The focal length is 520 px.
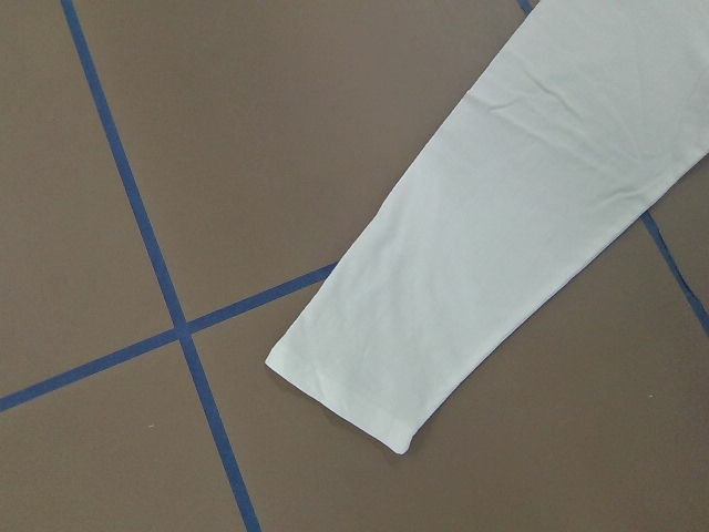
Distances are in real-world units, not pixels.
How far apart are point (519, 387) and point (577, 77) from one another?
0.288m

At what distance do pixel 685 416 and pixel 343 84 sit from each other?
0.397m

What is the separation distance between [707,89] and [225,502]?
549 mm

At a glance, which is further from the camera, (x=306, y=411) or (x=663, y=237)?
(x=663, y=237)

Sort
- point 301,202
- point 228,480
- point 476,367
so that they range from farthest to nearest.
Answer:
1. point 301,202
2. point 476,367
3. point 228,480

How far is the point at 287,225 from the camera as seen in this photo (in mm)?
433

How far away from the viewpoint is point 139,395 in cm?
39.8

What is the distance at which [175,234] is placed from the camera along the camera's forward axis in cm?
42.8

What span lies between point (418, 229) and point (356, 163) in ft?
0.262

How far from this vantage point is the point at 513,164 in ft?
1.482

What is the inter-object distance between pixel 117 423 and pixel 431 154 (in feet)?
1.101

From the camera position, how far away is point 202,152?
0.445 meters

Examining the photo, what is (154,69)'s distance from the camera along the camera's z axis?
46.1 cm

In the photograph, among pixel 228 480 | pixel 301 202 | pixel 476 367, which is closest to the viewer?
pixel 228 480

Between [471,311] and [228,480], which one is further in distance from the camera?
[471,311]

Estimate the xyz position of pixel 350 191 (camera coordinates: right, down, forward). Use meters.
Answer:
(-0.004, -0.067, 0.442)

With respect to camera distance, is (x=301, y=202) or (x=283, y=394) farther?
(x=301, y=202)

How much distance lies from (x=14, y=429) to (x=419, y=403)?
1.015 ft

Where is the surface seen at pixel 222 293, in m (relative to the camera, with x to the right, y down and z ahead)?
(-0.108, 0.020, 0.419)

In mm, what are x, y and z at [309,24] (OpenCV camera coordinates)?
(-42, -226, 477)

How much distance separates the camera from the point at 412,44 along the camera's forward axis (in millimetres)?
476

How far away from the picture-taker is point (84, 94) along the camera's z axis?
1.488 ft

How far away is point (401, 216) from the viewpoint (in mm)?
437
